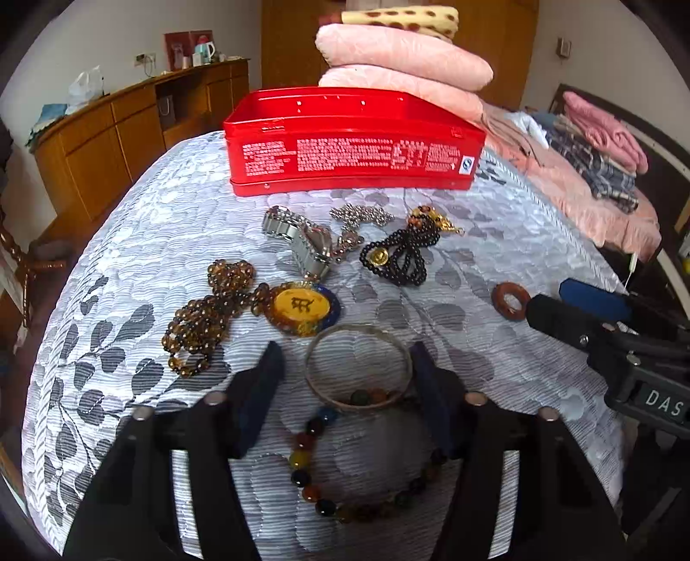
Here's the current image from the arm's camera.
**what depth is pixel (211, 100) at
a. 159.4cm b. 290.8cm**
a

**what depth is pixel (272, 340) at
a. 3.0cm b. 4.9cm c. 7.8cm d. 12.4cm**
d

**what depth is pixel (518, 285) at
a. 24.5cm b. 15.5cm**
b

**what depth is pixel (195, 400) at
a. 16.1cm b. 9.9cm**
b

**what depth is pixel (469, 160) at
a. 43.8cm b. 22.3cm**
b

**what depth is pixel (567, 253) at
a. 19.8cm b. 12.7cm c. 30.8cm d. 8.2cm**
a

